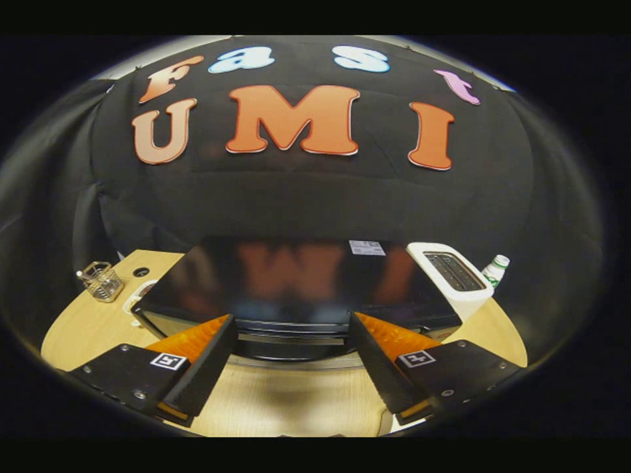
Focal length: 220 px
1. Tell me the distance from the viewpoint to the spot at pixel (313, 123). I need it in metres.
0.519 metres
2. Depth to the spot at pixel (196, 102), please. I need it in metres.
0.463 metres
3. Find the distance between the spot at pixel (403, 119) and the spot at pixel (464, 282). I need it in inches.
20.6 inches
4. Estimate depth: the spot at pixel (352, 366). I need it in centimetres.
29.0 centimetres
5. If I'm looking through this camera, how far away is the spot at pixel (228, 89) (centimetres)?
44.9 centimetres
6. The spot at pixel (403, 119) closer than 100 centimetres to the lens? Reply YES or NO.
YES
